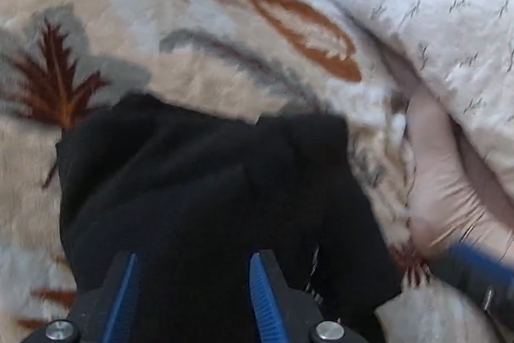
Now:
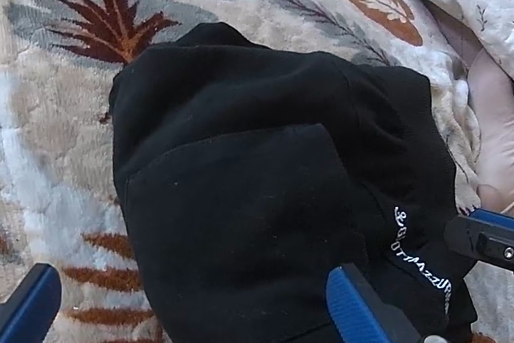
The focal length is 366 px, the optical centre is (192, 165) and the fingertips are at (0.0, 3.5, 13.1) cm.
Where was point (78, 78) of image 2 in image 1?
[22, 144]
